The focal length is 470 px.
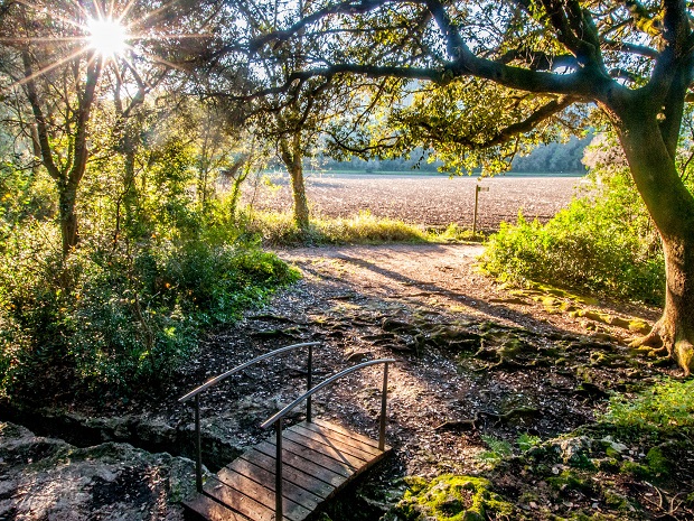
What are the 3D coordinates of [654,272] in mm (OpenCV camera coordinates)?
(6904, 276, 10375)

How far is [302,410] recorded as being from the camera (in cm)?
580

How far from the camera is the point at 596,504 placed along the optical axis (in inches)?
149

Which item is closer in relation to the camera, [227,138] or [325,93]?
[325,93]

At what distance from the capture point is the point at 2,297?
21.1 feet

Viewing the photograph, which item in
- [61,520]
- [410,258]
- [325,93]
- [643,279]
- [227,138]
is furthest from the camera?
[410,258]

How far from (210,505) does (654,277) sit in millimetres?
10332

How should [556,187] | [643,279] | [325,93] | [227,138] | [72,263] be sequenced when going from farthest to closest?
[556,187], [227,138], [643,279], [325,93], [72,263]

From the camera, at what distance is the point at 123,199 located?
5.79 meters

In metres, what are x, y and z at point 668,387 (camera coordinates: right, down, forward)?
(4.04, 1.59, 5.79)

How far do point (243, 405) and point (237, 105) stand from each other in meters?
4.51

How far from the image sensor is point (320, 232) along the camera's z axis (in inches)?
699

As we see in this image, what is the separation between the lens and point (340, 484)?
13.2ft

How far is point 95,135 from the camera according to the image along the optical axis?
18.9ft

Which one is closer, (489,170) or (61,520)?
(61,520)

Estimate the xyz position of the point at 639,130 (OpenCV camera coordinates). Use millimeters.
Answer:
(4017, -1782, 6341)

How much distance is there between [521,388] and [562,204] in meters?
32.4

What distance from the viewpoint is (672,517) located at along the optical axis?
144 inches

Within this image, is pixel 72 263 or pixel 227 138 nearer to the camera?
pixel 72 263

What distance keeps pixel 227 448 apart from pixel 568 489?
3.35 metres

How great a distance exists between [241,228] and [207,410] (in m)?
8.80

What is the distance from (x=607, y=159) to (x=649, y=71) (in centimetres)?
378

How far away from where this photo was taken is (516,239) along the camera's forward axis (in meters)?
11.3
